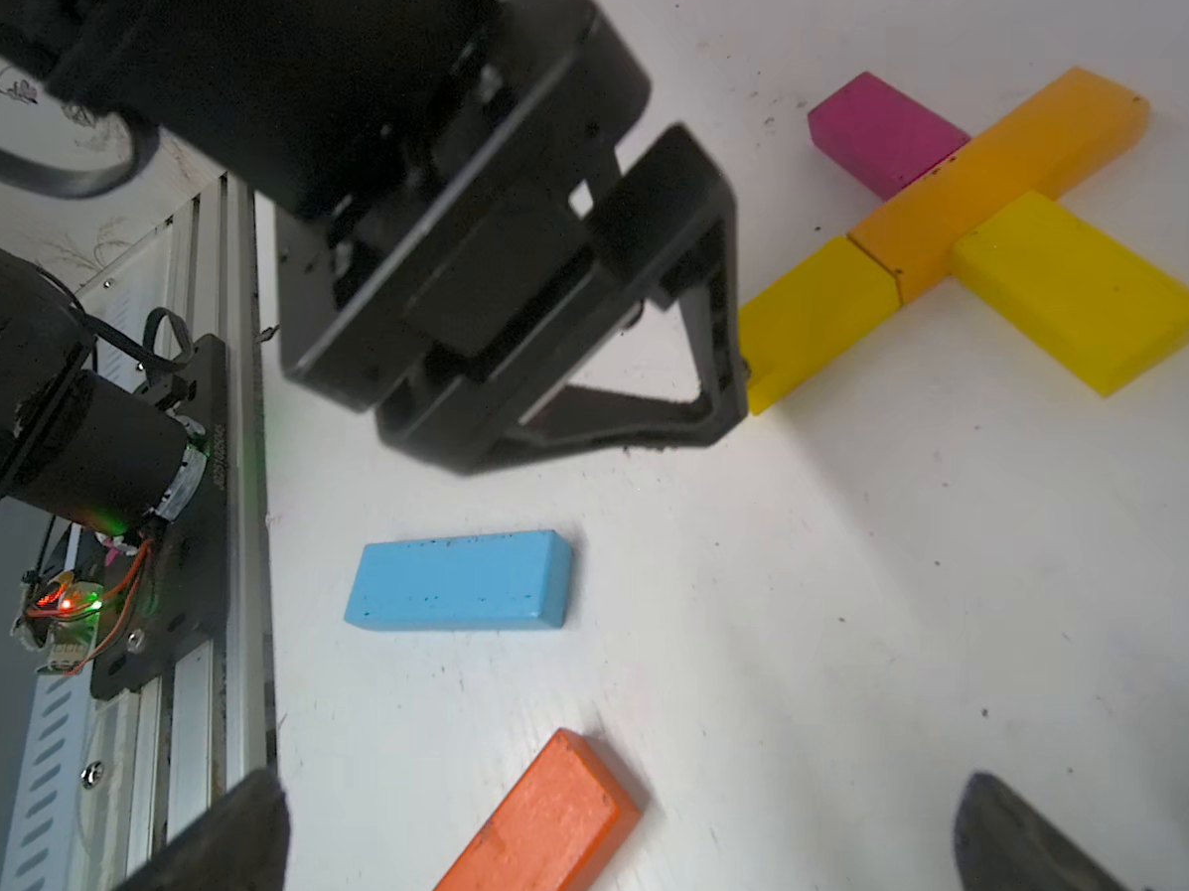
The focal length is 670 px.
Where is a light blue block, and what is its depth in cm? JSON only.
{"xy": [462, 581], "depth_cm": 23.3}
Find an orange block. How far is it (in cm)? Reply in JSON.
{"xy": [535, 867], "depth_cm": 17.8}
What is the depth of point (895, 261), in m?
0.217
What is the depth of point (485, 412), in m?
0.114
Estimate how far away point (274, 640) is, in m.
0.279
